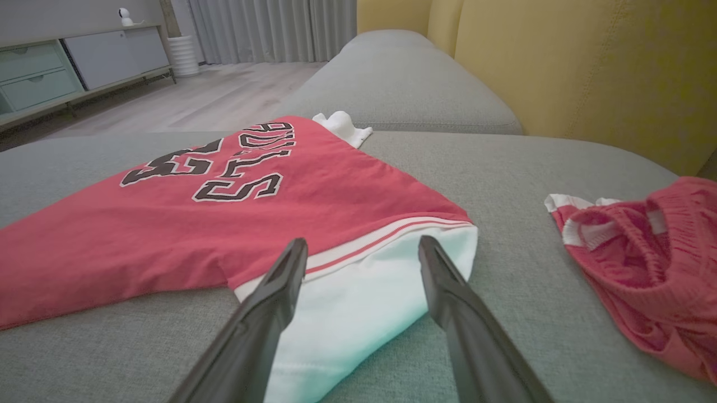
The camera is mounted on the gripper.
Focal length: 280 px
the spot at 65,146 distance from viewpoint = 390 mm.
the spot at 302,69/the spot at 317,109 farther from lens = The spot at 302,69.
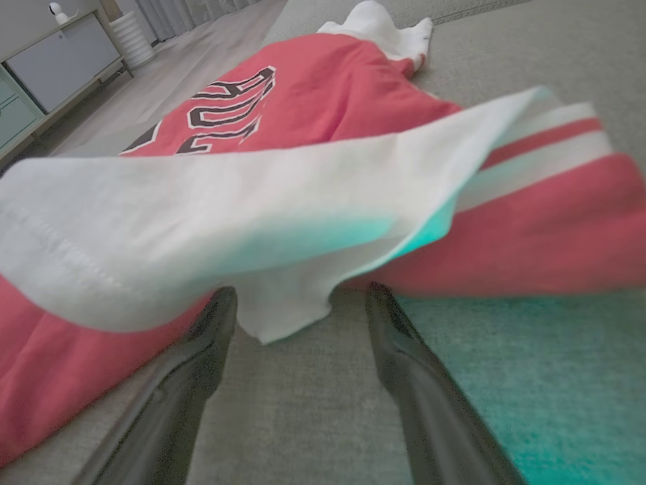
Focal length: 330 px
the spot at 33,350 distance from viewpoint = 106 mm.
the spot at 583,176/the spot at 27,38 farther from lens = The spot at 27,38.
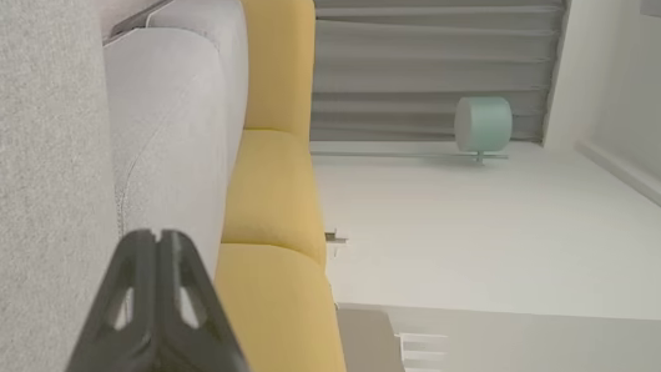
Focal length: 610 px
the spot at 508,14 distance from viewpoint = 3660 mm.
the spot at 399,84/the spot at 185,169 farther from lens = The spot at 399,84.
